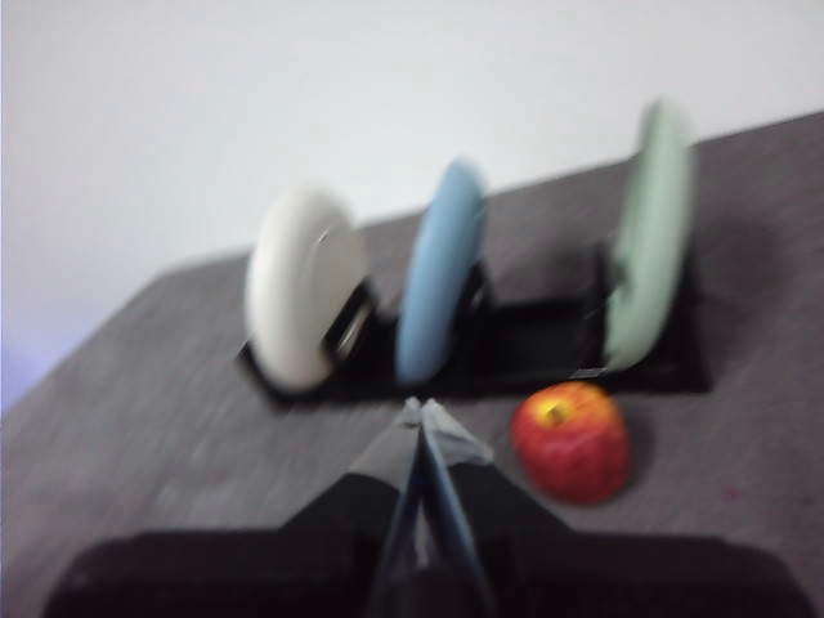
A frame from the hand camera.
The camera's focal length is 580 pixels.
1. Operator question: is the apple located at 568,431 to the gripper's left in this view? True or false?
false
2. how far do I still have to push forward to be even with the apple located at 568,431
~7.2 inches
